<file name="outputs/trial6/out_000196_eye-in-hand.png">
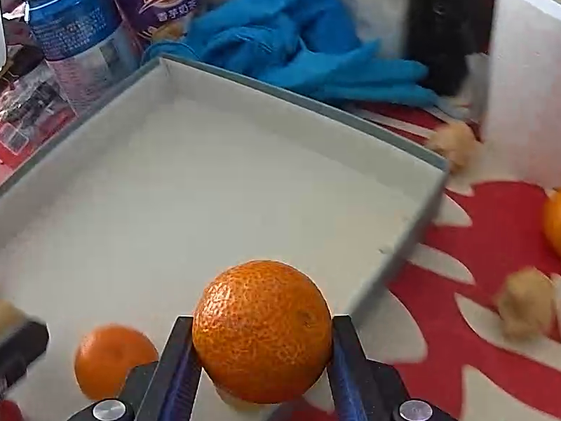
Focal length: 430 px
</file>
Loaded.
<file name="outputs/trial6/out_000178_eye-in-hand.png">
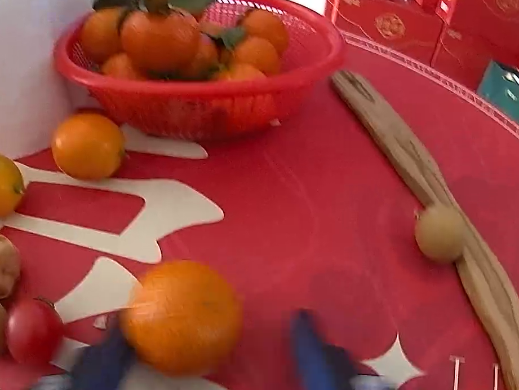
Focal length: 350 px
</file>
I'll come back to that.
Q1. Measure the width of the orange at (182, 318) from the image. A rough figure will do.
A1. Edge to edge, the orange at (182, 318) spans 35 mm.

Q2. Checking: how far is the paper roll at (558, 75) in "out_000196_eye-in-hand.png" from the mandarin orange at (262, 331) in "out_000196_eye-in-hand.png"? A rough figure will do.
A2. The Euclidean distance from the paper roll at (558, 75) in "out_000196_eye-in-hand.png" to the mandarin orange at (262, 331) in "out_000196_eye-in-hand.png" measures 167 mm.

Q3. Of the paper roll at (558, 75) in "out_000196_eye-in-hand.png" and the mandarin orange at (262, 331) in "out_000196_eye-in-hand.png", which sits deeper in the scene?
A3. Between the paper roll at (558, 75) in "out_000196_eye-in-hand.png" and the mandarin orange at (262, 331) in "out_000196_eye-in-hand.png", the one lying at greater depth is the paper roll.

